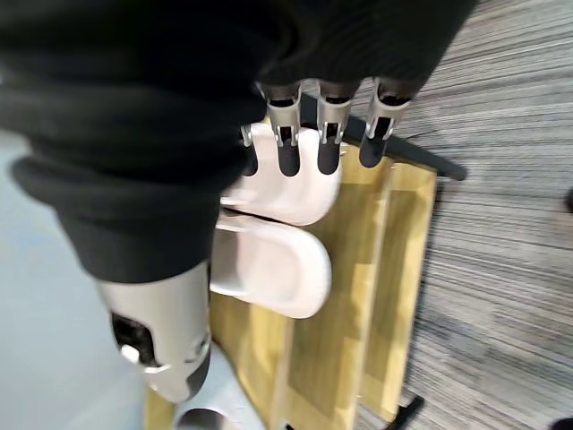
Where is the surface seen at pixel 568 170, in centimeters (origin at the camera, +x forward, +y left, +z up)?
(45.6, -48.5, 9.7)

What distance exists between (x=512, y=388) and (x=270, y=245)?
1.858 feet

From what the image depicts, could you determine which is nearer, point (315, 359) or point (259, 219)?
point (259, 219)

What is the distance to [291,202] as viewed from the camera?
0.852 feet

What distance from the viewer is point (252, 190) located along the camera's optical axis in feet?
0.99

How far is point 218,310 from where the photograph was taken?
0.42 meters

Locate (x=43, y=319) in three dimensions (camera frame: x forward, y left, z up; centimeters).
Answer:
(34.6, 29.0, -11.3)

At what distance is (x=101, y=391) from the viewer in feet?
1.32

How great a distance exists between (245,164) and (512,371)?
685 millimetres

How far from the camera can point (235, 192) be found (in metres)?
0.32

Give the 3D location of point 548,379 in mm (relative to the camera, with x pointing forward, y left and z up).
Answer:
(471, -469, -258)

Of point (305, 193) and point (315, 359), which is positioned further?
point (315, 359)

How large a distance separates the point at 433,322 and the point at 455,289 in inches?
3.39

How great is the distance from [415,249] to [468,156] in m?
0.22

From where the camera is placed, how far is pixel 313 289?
23.7 cm

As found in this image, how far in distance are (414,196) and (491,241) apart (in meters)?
0.17

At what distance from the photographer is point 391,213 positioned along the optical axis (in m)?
0.56

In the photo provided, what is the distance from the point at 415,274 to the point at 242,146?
0.58 metres

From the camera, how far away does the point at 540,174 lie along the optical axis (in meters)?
0.48

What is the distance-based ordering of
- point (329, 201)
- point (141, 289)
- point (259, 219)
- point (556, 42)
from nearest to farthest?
1. point (141, 289)
2. point (329, 201)
3. point (259, 219)
4. point (556, 42)

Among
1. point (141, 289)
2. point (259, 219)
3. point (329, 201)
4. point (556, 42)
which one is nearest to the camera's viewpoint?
point (141, 289)

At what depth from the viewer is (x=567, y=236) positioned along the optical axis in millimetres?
458
